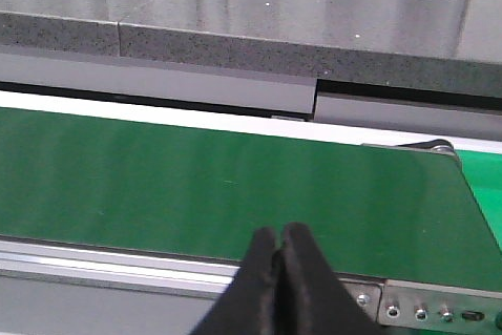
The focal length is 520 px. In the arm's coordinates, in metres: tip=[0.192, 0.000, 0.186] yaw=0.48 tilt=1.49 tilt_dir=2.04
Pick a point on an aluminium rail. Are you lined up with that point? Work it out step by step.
Aluminium rail: at (103, 255)
Going straight down, the gripper lands: below the picture
Error right in the picture ~ -0.092 m
Error up in the picture ~ 0.133 m
Picture right, in the arm's axes = (cos(yaw), sin(yaw)) = (cos(0.48), sin(0.48)) = (0.887, 0.462)
Picture up, in the arm's axes = (-sin(yaw), cos(yaw)) = (-0.462, 0.887)
Move = error right * picture right + error up * picture up = -0.092 * (0.887, 0.462) + 0.133 * (-0.462, 0.887) = (-0.143, 0.075) m
New position = tip + move = (0.192, 0.000) + (-0.143, 0.075) = (0.049, 0.075) m
Distance to move = sqrt((-0.143)**2 + 0.075**2) = 0.161 m
Lined up (within 0.02 m)? 0.161 >= 0.02, so no
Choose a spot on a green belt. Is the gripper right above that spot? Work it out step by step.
Green belt: at (207, 190)
Going straight down, the gripper lands: below the picture
Error right in the picture ~ -0.044 m
Error up in the picture ~ 0.197 m
Picture right, in the arm's axes = (cos(yaw), sin(yaw)) = (cos(0.48), sin(0.48)) = (0.887, 0.462)
Picture up, in the arm's axes = (-sin(yaw), cos(yaw)) = (-0.462, 0.887)
Move = error right * picture right + error up * picture up = -0.044 * (0.887, 0.462) + 0.197 * (-0.462, 0.887) = (-0.130, 0.154) m
New position = tip + move = (0.192, 0.000) + (-0.130, 0.154) = (0.062, 0.154) m
Distance to move = sqrt((-0.130)**2 + 0.154**2) = 0.202 m
Lined up (within 0.02 m)? 0.202 >= 0.02, so no
